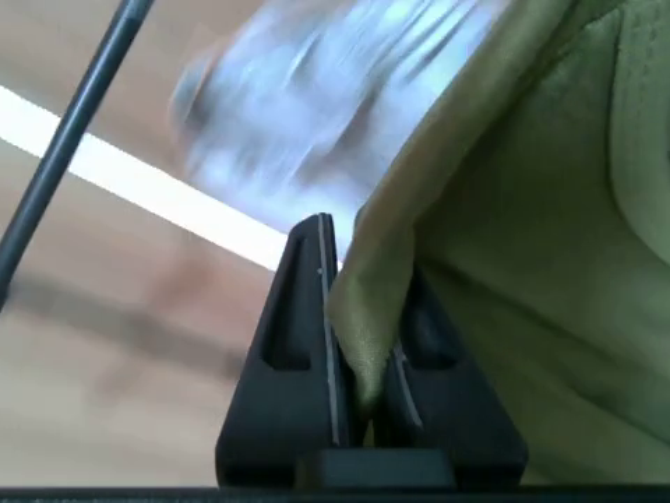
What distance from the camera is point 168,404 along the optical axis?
2.886ft

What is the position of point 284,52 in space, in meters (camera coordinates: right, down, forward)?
(-0.047, -0.180, 0.411)

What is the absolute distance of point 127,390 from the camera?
32.63 inches

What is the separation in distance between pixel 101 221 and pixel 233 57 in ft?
1.397

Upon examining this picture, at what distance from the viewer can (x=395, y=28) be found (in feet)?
1.115

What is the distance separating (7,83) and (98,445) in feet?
2.128

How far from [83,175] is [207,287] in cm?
29.0

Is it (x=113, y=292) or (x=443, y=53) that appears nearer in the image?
(x=443, y=53)

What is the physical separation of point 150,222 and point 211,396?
0.389m

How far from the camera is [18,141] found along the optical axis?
2.018ft

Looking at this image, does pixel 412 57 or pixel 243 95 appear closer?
pixel 412 57

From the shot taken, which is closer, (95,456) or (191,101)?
(191,101)

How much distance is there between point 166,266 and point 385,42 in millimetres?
592

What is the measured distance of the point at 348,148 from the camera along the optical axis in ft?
1.485

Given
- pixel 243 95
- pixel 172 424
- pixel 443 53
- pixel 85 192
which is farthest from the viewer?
pixel 172 424

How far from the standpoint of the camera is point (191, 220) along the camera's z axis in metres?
0.772

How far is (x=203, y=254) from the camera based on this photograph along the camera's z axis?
819 mm

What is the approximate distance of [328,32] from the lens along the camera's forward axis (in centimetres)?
35.5

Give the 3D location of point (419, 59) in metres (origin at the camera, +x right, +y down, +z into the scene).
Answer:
(0.063, -0.145, 0.350)

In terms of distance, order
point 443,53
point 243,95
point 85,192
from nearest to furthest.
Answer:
point 443,53 → point 243,95 → point 85,192

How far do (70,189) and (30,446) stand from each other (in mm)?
479

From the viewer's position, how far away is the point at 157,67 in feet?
2.210

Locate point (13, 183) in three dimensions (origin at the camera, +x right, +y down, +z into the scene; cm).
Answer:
(-47.4, -10.0, 63.8)
